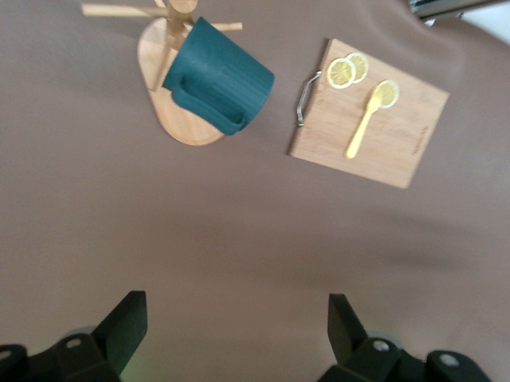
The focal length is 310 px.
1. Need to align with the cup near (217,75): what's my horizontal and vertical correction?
Left by 2.2 cm / up by 14.9 cm
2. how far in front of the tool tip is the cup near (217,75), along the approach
9.4 cm
